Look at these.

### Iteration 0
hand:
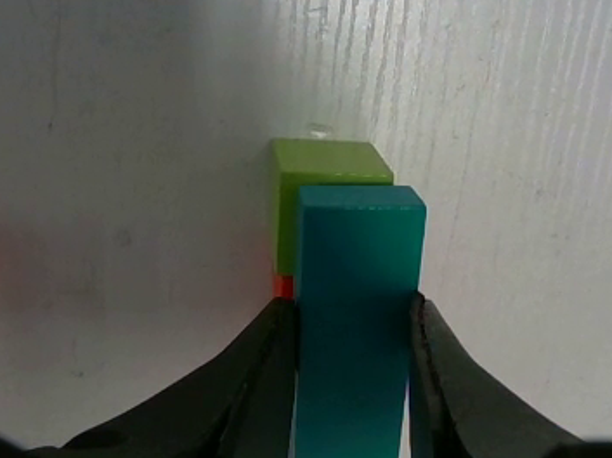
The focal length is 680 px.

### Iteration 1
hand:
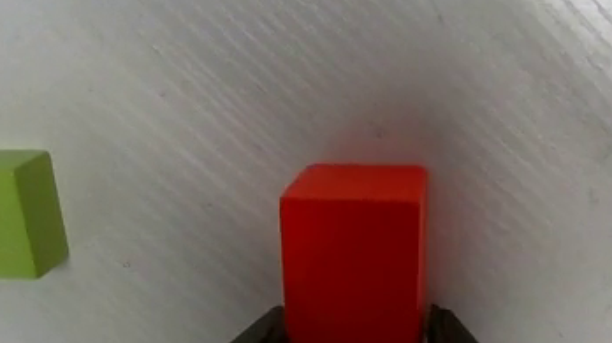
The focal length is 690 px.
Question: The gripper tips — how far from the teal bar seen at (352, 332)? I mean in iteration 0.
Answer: Around 0.6cm

